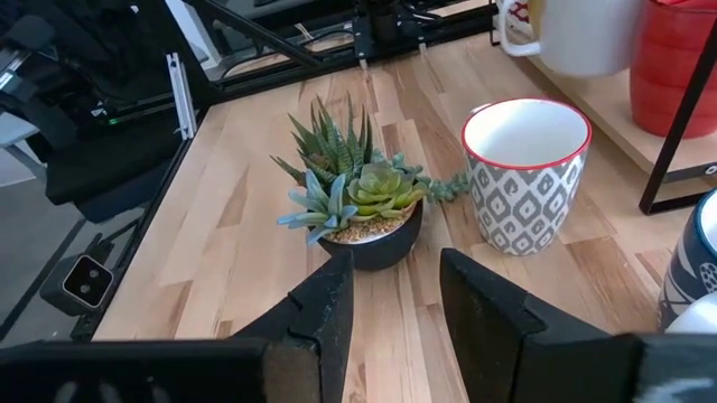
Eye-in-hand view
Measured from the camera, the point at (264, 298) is 34 centimetres away.
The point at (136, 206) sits 122 centimetres from the camera.
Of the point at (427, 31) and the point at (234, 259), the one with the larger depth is the point at (427, 31).
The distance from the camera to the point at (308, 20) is 92 centimetres.
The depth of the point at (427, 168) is 41 centimetres.
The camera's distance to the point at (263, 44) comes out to 64 centimetres.
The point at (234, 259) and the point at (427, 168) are 23 centimetres apart.
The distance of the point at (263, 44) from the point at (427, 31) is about 29 centimetres.
